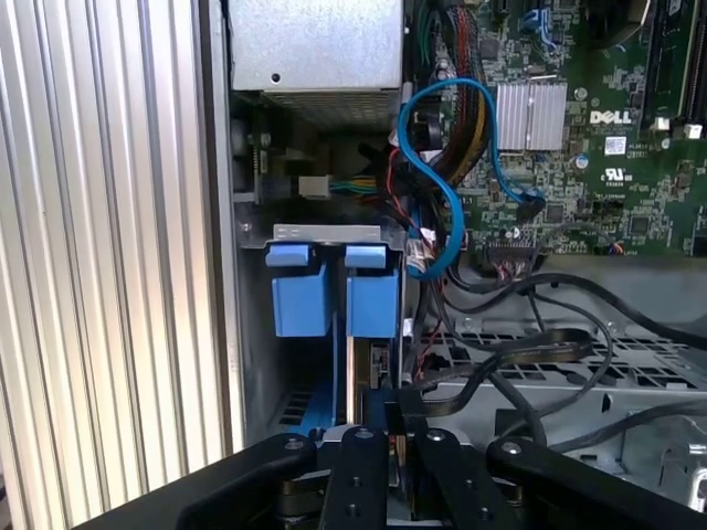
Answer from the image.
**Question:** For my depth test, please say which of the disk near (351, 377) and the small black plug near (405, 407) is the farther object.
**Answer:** the disk

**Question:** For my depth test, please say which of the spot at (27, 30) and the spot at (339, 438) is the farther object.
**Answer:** the spot at (27, 30)

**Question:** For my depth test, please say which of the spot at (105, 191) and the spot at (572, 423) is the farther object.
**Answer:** the spot at (105, 191)

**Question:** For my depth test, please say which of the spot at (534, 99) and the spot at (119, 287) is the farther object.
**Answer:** the spot at (119, 287)

